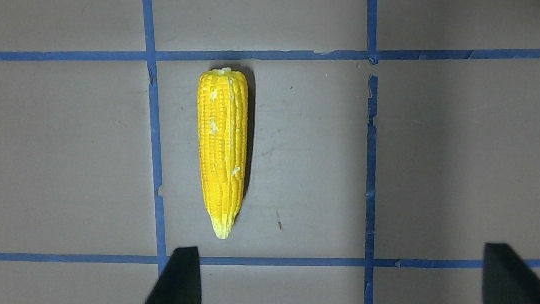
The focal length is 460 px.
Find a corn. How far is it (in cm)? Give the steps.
Location: (222, 95)
Edges: (222, 69), (222, 238)
Span in pixels = 238 - 69 = 169 px
Real span: about 18.7 cm
Distance = focal length * real span / span in pixels = 460 * 18.7 / 169 = 50.9 cm
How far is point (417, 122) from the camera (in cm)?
51.0
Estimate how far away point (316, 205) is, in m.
0.53
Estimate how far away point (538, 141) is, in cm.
50.9
